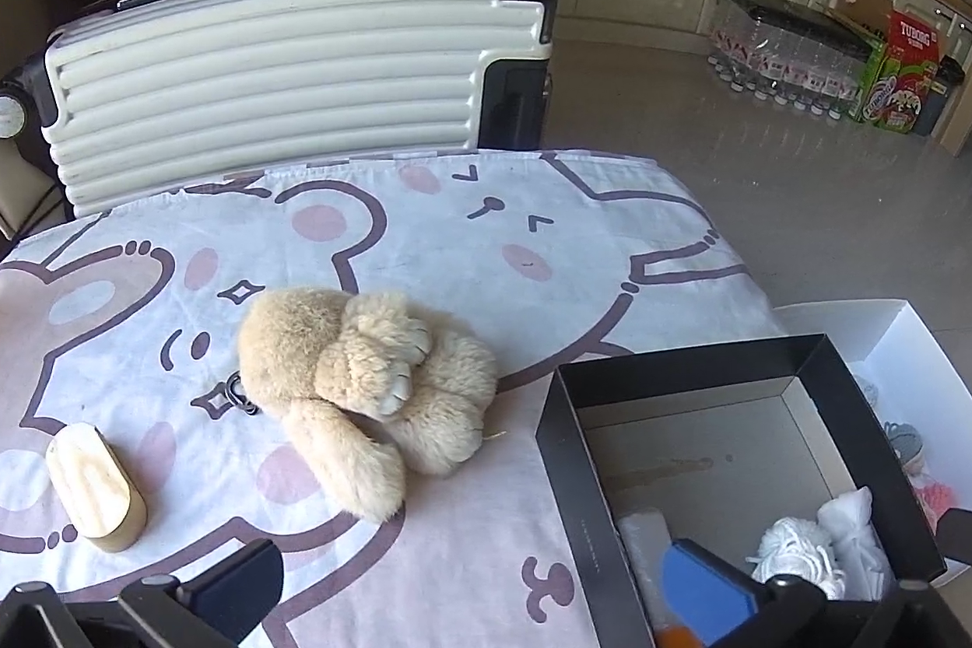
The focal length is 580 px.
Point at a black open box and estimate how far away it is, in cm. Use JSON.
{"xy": [895, 465], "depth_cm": 28.2}
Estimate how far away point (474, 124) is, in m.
0.512
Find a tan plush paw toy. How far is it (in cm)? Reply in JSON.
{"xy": [366, 403], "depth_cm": 29.5}
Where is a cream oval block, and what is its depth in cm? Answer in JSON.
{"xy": [93, 488], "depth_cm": 29.2}
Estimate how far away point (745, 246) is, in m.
0.778
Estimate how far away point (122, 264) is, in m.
0.428
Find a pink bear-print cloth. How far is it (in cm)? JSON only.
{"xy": [475, 232], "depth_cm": 46.4}
